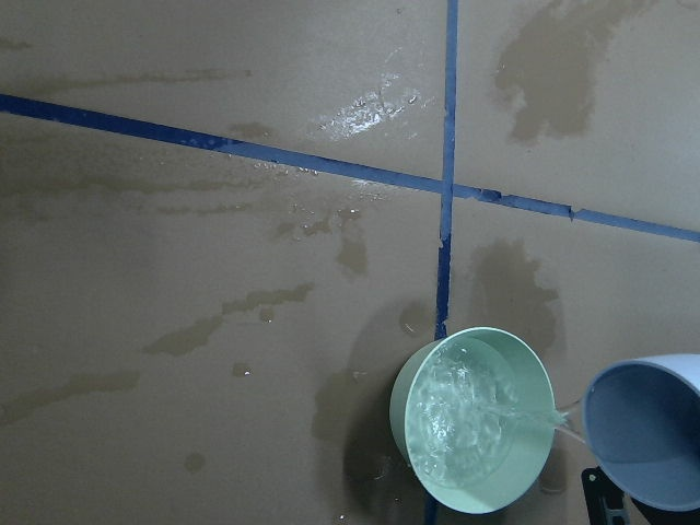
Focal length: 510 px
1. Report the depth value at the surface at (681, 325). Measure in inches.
18.7 inches.
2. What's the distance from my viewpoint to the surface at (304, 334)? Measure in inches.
13.3 inches.
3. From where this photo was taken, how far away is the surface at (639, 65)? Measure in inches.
19.0 inches.
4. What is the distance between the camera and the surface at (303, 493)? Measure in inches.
12.9 inches.
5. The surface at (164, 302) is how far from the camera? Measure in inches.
12.0 inches.
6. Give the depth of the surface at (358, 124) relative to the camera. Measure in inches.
14.4 inches.
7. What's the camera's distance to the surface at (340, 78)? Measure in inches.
14.3 inches.
